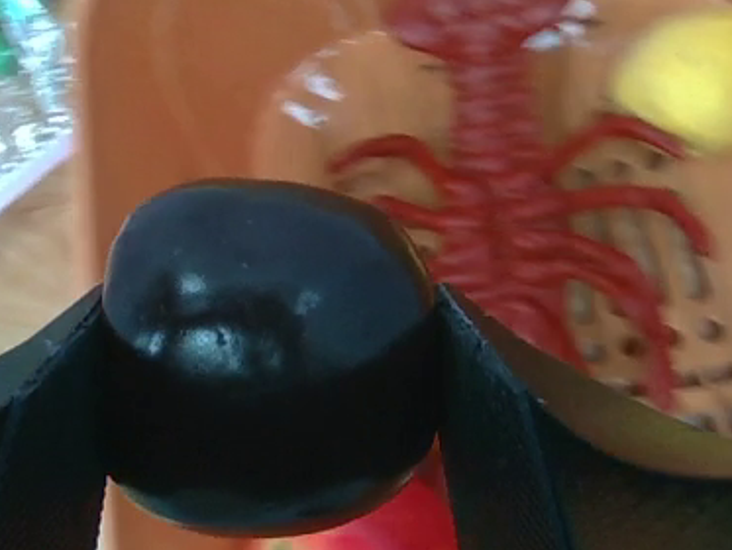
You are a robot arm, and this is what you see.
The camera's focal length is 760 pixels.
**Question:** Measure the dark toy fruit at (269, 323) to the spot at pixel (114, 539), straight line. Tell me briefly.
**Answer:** I'd say 6.0 inches.

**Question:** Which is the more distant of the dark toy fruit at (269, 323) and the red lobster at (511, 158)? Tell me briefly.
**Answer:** I think the red lobster.

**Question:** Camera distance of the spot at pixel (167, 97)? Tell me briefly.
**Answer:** Estimated at 12.3 inches.

